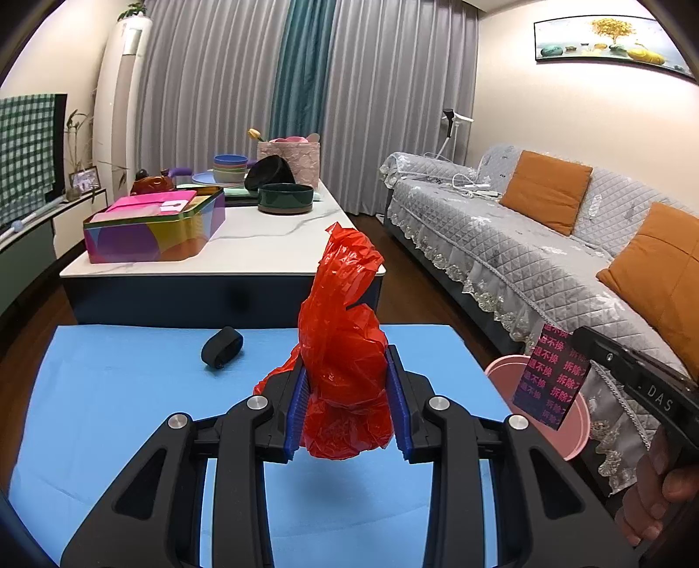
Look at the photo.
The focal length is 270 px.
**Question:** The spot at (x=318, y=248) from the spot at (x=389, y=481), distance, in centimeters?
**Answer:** 36.5 centimeters

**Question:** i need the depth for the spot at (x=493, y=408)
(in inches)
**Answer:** 12.0 inches

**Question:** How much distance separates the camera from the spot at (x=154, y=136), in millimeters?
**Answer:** 1507 millimeters

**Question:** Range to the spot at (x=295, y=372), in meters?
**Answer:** 0.094 meters

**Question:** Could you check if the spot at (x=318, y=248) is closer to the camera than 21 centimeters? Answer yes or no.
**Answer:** no

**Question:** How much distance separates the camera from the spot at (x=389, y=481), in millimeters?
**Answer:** 219 millimeters

